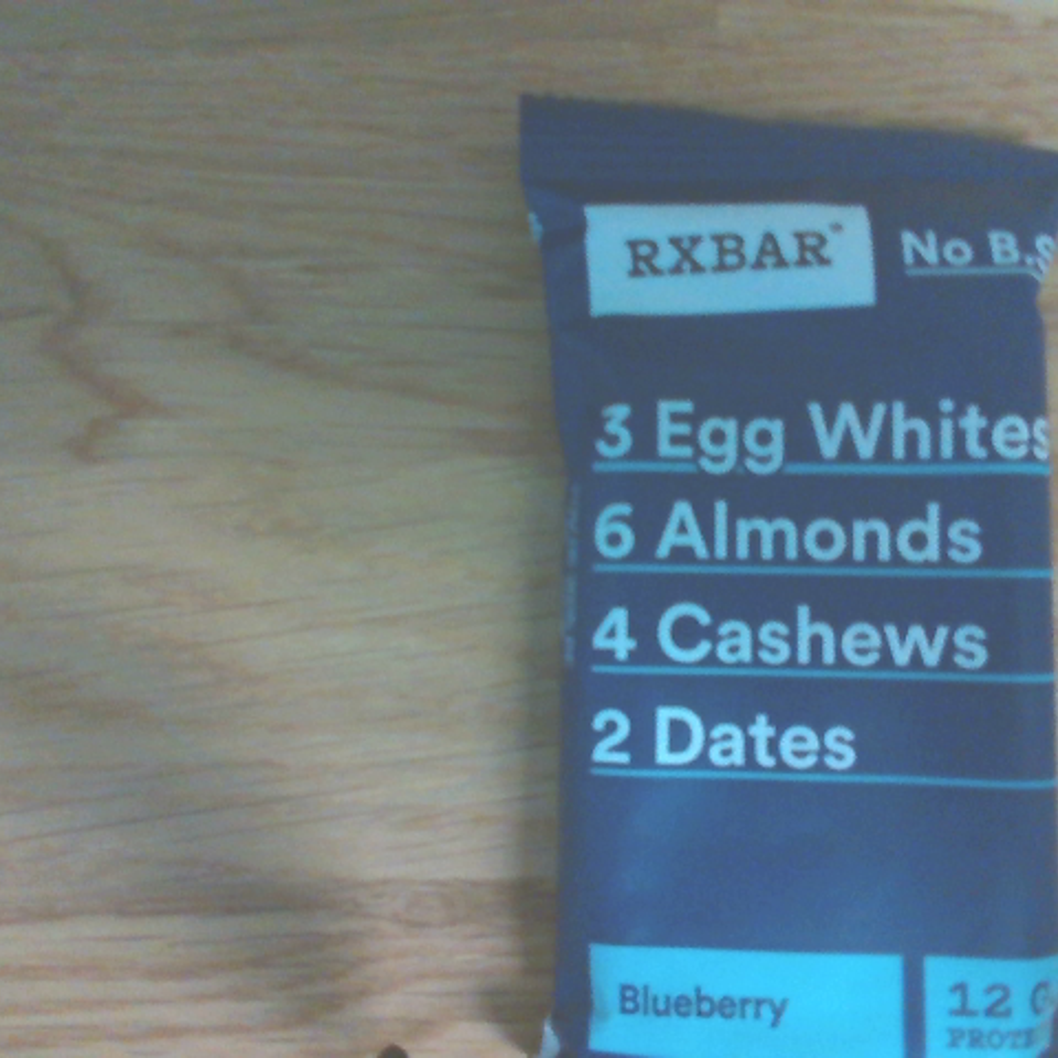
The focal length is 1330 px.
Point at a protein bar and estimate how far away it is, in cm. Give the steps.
Location: (810, 598)
Opposite edges: (565, 577), (1052, 577)
Size in pixels = 1052 - 565 = 487 px
Actual size: about 5.9 cm
Depth = focal length * actual size / size in pixels = 1330 * 5.9 / 487 = 16.1 cm
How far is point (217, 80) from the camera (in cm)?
17.9
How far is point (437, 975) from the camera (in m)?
0.171
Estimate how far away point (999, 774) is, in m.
0.159
